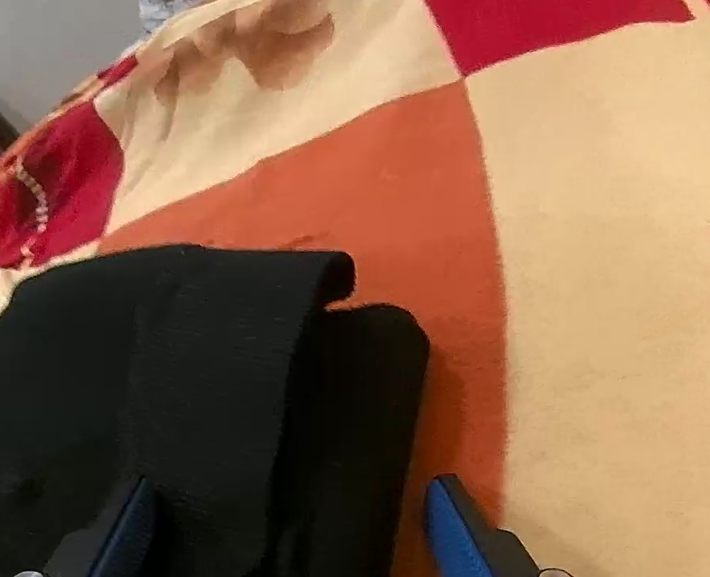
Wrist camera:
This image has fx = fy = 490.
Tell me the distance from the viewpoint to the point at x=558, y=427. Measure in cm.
The depth is 11.9 cm.
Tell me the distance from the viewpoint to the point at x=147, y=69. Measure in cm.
The depth is 31.0 cm.
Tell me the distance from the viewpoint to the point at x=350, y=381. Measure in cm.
The depth is 12.3 cm.
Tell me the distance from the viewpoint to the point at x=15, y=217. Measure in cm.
The depth is 40.9 cm.
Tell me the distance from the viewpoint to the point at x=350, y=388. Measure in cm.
The depth is 12.2 cm.
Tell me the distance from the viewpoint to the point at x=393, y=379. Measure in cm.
The depth is 12.6 cm.
